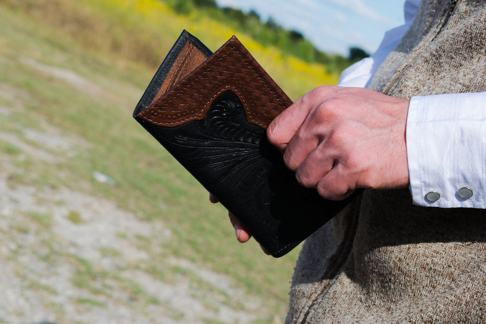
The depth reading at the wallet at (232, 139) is 61.9 cm.
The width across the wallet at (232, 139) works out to 10.5 cm.
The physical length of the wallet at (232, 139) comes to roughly 19.5 cm.
